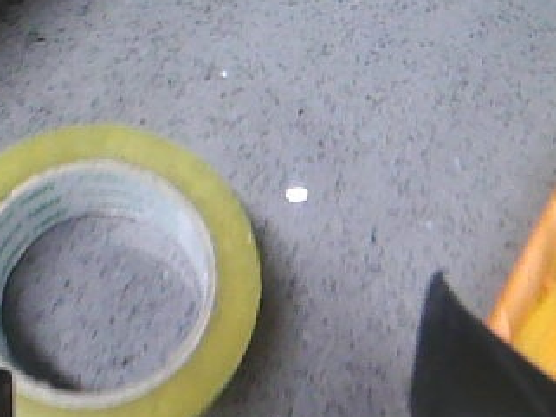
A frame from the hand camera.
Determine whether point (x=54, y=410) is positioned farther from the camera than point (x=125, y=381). no
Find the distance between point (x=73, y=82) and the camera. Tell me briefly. Looks like 34.8 cm.
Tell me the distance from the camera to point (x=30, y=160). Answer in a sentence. I'd estimate 28.5 cm.
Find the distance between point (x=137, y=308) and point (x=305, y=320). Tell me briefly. Looks like 6.3 cm.
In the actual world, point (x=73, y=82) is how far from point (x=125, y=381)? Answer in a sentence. That's roughly 12.4 cm.
